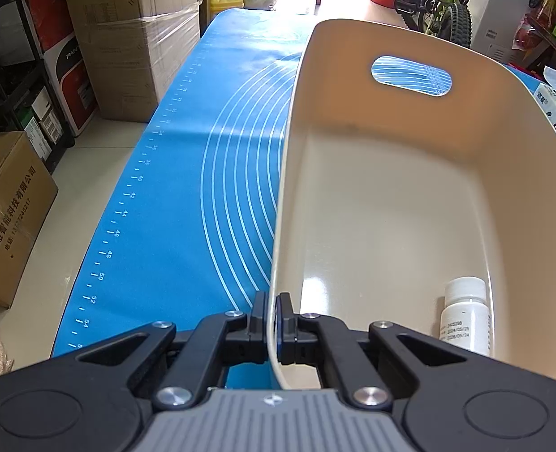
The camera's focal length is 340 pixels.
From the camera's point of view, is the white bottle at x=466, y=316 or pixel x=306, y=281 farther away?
Pixel x=306, y=281.

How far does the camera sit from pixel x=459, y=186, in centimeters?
About 30 cm.

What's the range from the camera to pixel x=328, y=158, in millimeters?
About 303 mm.

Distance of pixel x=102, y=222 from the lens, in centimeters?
About 26 cm.

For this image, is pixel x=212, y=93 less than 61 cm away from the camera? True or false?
True.

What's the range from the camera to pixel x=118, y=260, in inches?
About 9 in.

